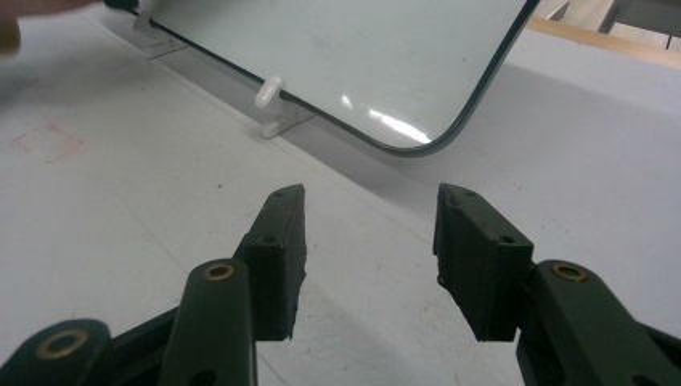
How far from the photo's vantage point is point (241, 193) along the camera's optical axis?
0.664 ft

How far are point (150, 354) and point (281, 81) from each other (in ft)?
0.602

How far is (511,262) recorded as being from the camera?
0.071 meters

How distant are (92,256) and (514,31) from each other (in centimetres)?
23.4

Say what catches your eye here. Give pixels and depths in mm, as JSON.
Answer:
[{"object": "small white clip", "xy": [272, 90], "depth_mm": 214}]

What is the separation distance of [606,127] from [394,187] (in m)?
0.167

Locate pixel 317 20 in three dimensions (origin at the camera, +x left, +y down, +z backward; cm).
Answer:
(1.4, -10.7, -21.6)

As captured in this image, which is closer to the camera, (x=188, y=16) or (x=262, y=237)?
(x=262, y=237)

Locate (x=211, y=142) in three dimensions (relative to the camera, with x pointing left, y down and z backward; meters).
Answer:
(0.086, -0.034, -0.234)

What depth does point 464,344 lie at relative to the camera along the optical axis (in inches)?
5.70

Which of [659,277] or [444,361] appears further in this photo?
[659,277]

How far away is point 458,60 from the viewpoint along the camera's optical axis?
0.570ft

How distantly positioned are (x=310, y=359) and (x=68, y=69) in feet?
1.066

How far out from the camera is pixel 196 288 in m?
0.065

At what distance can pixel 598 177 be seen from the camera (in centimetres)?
21.2

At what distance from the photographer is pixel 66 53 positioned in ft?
1.050

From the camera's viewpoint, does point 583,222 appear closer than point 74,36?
Yes

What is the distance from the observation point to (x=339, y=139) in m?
0.236
